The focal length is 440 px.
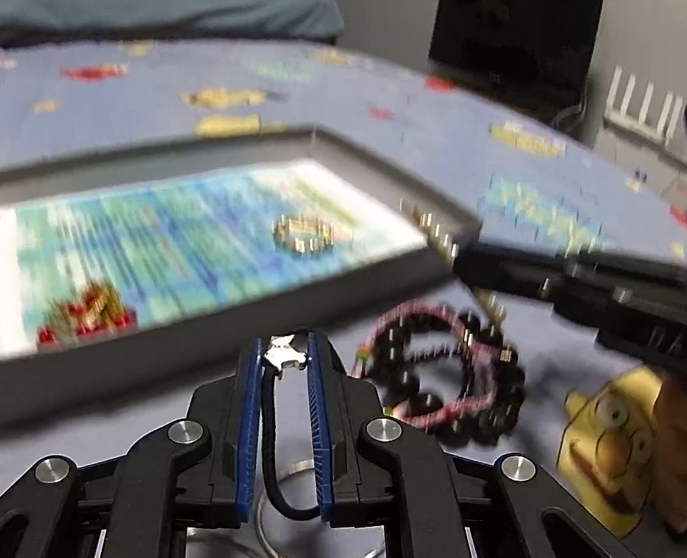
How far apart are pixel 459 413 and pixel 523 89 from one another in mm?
1541

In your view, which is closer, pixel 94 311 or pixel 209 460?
pixel 209 460

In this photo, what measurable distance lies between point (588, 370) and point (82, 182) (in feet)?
1.176

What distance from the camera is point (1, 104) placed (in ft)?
1.364

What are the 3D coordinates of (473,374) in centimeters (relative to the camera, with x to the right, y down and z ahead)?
(6.2, 4.6, 20.0)

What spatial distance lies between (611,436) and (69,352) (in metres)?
0.258

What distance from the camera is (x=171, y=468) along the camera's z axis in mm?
69

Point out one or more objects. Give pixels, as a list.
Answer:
- black cord bracelet (280, 453)

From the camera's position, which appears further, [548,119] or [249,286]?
[548,119]

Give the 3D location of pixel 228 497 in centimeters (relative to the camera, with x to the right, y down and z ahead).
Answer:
(-1.9, 3.9, 6.8)

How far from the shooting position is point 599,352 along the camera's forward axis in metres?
0.246

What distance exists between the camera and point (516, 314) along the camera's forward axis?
26.0 cm

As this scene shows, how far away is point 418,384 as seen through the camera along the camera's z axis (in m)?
0.179

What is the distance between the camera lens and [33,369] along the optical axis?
4.85 inches

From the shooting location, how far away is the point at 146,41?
2.961ft

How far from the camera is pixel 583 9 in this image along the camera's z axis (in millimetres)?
1093

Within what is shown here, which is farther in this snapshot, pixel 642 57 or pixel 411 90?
pixel 642 57

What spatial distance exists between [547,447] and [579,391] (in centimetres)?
5.4
